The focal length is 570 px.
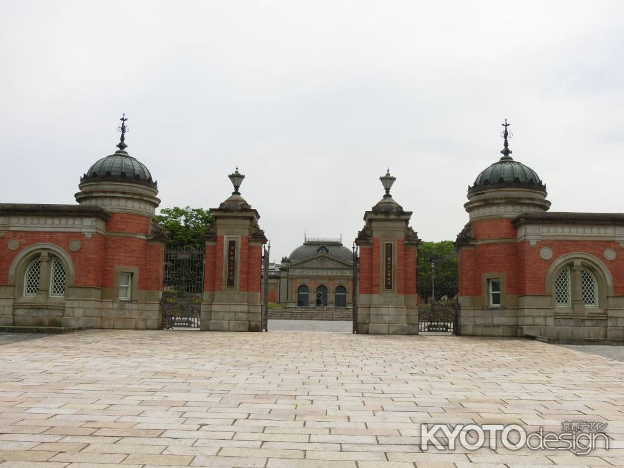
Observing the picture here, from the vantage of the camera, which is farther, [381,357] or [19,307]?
[19,307]

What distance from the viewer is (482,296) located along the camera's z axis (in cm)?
1944

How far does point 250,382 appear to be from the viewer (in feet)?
28.4

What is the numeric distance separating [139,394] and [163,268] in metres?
13.2

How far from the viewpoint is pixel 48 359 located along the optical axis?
35.7 feet

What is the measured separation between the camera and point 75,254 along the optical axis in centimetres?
1894

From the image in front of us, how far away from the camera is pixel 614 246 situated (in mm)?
18562

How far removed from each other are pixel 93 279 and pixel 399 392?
13.8 m

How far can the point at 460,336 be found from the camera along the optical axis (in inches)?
750

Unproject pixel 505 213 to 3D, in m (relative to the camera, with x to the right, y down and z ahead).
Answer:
(6.62, -0.70, 19.61)

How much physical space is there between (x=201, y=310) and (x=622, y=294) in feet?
45.0

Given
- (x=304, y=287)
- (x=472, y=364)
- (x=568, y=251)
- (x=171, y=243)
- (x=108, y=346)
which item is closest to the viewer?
(x=472, y=364)

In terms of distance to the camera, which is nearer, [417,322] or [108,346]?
[108,346]

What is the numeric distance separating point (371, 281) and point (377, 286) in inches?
14.7

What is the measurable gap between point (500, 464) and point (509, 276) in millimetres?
15327

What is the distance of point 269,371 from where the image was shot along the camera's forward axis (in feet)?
32.4

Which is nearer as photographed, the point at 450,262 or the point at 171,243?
the point at 450,262

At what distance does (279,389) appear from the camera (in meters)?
8.13

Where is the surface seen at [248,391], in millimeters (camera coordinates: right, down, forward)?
(-880, 2167, 7863)

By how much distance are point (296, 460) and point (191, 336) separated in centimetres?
1275

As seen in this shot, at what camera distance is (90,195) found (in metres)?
20.0

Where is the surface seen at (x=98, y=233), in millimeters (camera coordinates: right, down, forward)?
(-7145, -31, 19172)

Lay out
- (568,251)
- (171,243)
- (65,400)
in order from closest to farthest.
(65,400), (568,251), (171,243)
